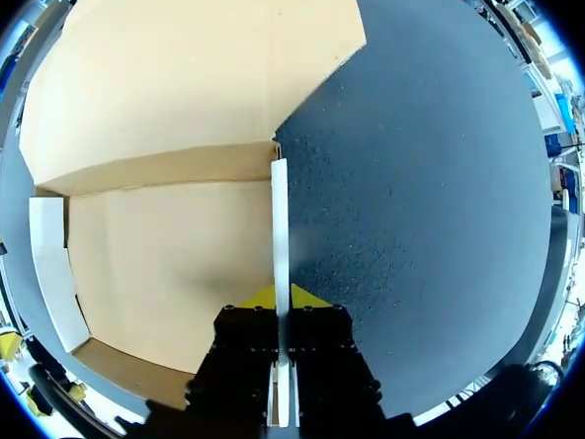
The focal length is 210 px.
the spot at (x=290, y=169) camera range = 10.8 cm
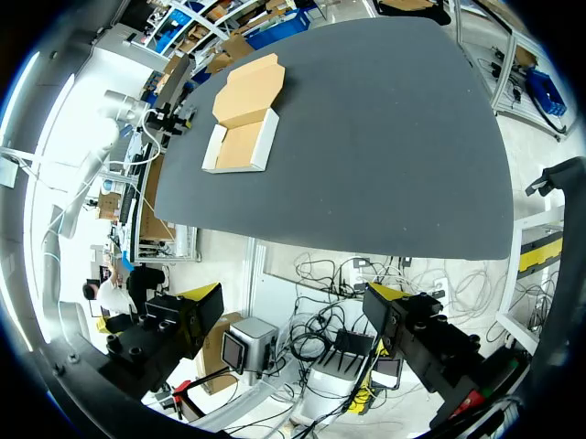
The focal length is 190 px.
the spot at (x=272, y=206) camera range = 37.8 cm
